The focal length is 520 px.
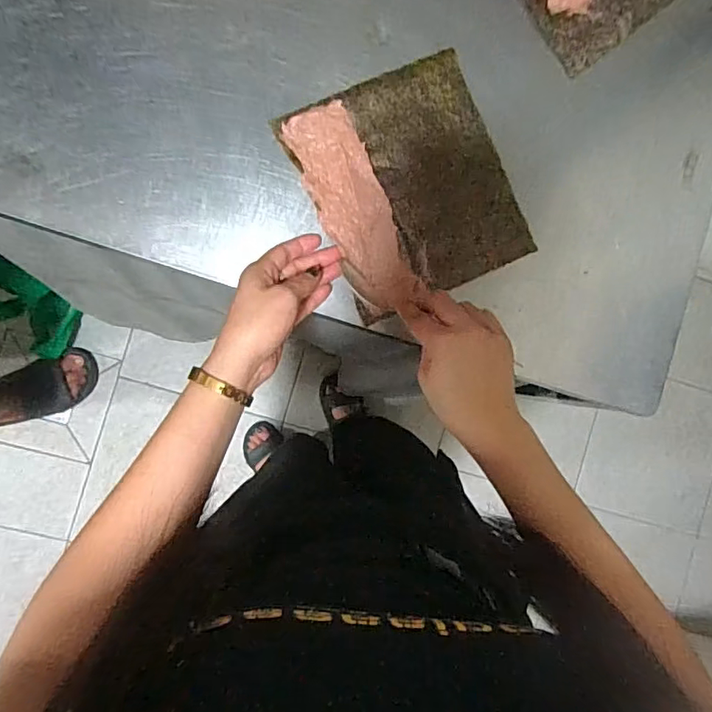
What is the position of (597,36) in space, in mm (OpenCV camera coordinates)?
(236, -310, 520)

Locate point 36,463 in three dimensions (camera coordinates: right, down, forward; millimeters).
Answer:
(-721, 246, 1193)

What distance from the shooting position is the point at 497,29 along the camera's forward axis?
0.508m

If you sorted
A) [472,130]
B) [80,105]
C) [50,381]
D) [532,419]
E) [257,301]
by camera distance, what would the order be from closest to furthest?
[257,301] < [80,105] < [472,130] < [50,381] < [532,419]

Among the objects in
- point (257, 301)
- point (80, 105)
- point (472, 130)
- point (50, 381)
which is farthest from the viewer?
point (50, 381)

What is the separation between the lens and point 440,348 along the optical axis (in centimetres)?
37.8

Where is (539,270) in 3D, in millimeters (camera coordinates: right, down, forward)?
(179, -83, 510)

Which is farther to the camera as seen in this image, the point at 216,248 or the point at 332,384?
the point at 332,384

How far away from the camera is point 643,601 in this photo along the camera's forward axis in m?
0.326

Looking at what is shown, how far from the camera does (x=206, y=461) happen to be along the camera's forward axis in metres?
0.356

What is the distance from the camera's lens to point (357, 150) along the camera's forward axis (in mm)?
471

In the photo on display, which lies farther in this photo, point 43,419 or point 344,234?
point 43,419

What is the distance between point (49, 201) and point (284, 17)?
257 millimetres

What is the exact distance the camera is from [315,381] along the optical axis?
4.158 ft

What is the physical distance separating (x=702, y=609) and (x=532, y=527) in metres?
1.527

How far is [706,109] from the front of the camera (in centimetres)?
54.2

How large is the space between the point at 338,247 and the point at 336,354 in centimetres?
78.9

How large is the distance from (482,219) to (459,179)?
0.141ft

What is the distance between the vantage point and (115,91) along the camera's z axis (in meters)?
0.459

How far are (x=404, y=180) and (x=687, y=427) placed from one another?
1341 mm

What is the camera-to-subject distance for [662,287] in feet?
1.709

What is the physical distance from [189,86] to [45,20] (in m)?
0.124

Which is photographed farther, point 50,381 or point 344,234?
point 50,381
